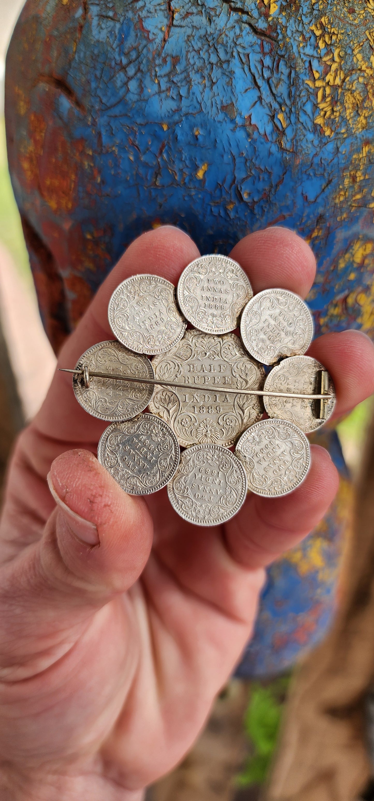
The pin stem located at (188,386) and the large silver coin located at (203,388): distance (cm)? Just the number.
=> 0.3
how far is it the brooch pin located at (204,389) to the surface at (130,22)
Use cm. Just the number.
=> 7.4
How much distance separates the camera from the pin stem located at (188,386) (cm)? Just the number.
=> 13.9
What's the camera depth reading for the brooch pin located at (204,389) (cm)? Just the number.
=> 14.1
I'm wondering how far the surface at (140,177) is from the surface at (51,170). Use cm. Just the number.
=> 2.1
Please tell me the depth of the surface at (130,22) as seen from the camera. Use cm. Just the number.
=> 13.0
